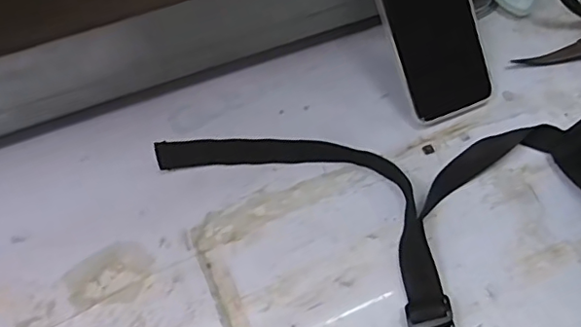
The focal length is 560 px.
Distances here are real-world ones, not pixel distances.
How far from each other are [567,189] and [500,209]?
0.061 metres

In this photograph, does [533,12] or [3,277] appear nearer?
[3,277]

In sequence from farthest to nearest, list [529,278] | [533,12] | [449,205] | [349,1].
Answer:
[533,12], [349,1], [449,205], [529,278]

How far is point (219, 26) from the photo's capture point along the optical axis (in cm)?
47.8

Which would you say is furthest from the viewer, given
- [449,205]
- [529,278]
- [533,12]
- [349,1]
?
[533,12]

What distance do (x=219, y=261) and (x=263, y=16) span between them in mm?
203

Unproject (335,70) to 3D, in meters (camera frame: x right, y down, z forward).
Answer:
(0.042, -0.082, 0.508)

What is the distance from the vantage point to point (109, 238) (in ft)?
1.451

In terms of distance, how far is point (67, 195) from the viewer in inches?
18.39

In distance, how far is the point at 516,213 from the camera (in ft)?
1.347

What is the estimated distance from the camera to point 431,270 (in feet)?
1.241

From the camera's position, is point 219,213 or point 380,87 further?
point 380,87

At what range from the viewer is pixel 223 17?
1.557 ft

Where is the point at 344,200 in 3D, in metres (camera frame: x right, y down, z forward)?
(0.043, 0.030, 0.439)

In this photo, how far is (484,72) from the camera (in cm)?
46.7

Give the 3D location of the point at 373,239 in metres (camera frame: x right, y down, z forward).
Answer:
(0.063, 0.058, 0.417)

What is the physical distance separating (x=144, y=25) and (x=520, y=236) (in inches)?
12.63

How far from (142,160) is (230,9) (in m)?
0.139

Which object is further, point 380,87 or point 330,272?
point 380,87

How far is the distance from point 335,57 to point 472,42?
0.400ft

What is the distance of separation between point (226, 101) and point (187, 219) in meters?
0.115

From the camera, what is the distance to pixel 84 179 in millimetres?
471

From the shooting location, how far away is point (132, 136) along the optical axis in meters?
0.491
